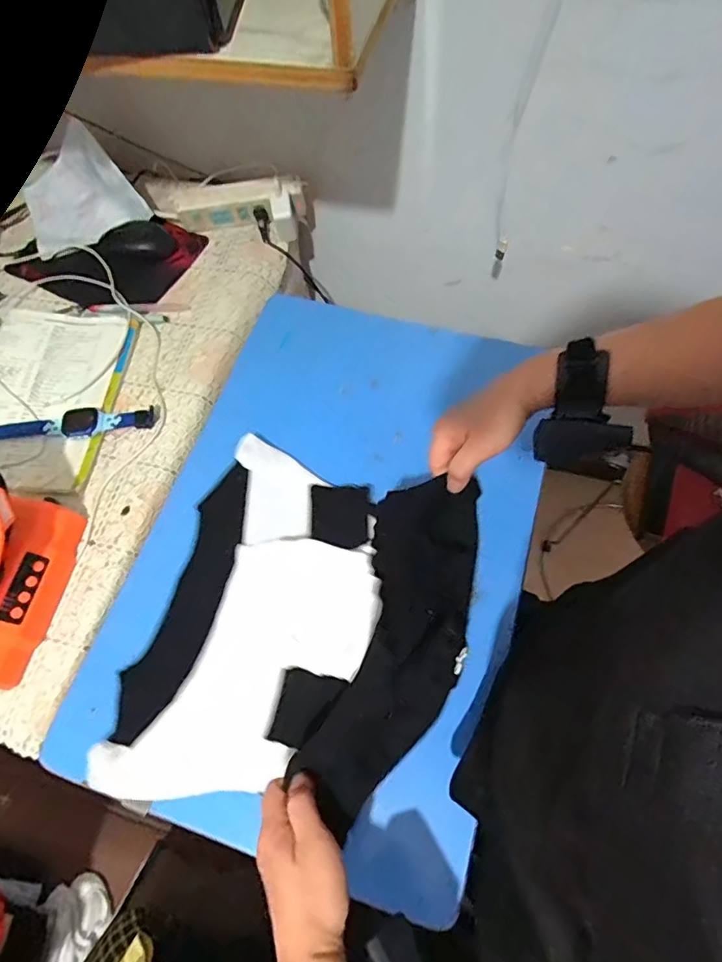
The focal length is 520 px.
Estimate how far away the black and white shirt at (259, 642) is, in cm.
47.4
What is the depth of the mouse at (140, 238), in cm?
77.0
